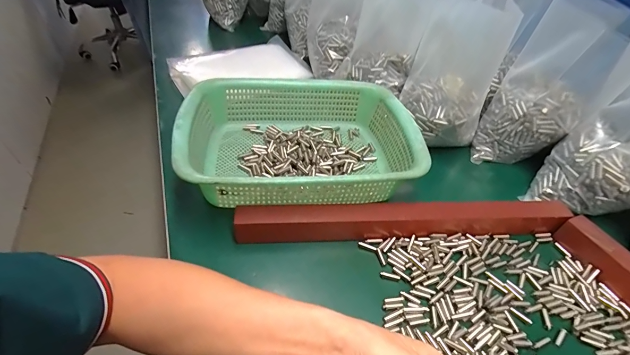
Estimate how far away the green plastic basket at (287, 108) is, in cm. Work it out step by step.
Opposite edges: (170, 147), (428, 147)
Actual size ≈ 35.2 cm
Size in the image = 428 - 170 = 258 px
Focal length ≈ 310 px
Depth = focal length × actual size / size in the image = 310 × 35.2 / 258 = 42.3 cm
